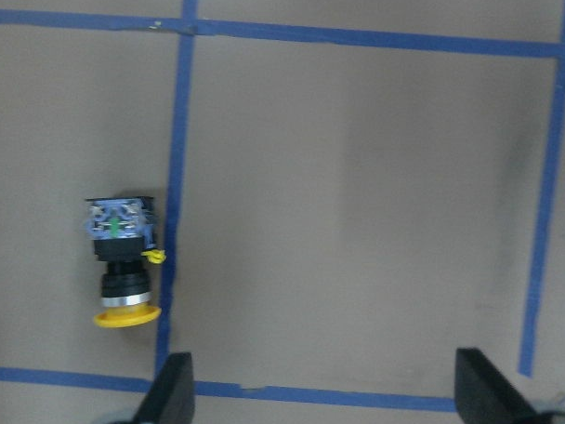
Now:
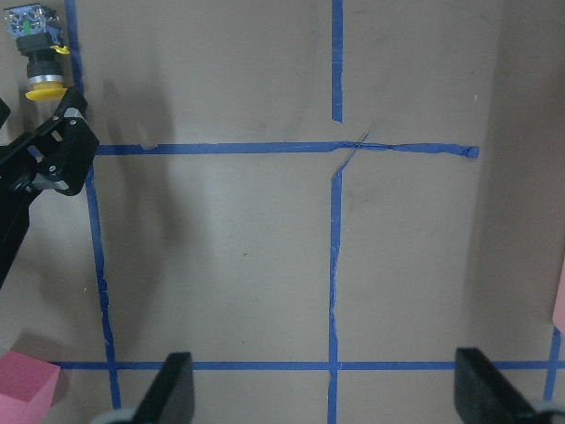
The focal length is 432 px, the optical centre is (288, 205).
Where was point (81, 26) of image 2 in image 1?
[183, 219]
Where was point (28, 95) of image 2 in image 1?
[97, 321]
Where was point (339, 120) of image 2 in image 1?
[528, 374]
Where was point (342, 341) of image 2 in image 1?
out of view
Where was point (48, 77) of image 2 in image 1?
[131, 299]
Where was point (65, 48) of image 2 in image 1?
[160, 255]
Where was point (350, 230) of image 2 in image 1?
out of view
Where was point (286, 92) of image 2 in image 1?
[457, 331]
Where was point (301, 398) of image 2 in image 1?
out of view
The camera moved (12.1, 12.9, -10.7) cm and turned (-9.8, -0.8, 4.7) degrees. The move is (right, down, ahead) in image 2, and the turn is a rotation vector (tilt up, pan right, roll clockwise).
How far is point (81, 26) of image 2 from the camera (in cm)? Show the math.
Match in image 1: (183, 219)
Lens distortion: small
With the camera's turn undone = (183, 219) rotated by (9.8, 0.8, -4.7) degrees = (187, 153)
Parallax in y = 153 - 26 = 127 px
Pixels from centre = 153 - 205 = -52 px
Depth = (focal length · move down - pixels from centre · move ahead) / parallax = (432 · 12.9 - (-52) · (-10.7)) / 127 = (5572.8 - 556.4) / 127 = 5016.4 / 127 = 39.5 cm
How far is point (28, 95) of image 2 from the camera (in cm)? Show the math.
Match in image 1: (97, 321)
Lens distortion: small
With the camera's turn undone = (97, 321) rotated by (9.8, 0.8, -4.7) degrees = (117, 258)
Parallax in y = 258 - 95 = 163 px
Pixels from centre = 258 - 205 = 53 px
Depth = (focal length · move down - pixels from centre · move ahead) / parallax = (432 · 12.9 - 53 · (-10.7)) / 163 = (5572.8 - (-567.1)) / 163 = 6139.9 / 163 = 37.7 cm
